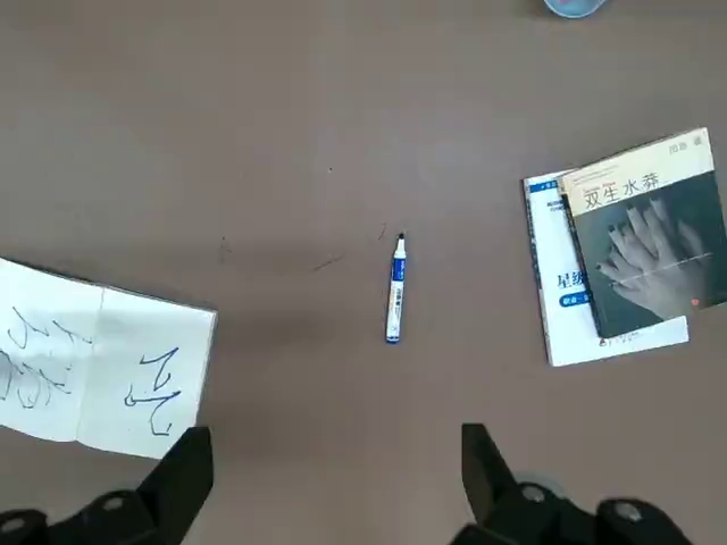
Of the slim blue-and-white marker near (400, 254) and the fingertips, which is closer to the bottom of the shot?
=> The fingertips
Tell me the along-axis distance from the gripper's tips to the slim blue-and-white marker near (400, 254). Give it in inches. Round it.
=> 15in
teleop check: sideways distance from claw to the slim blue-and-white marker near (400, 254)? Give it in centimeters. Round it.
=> Right by 5cm
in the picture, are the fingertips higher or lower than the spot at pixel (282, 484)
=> Higher
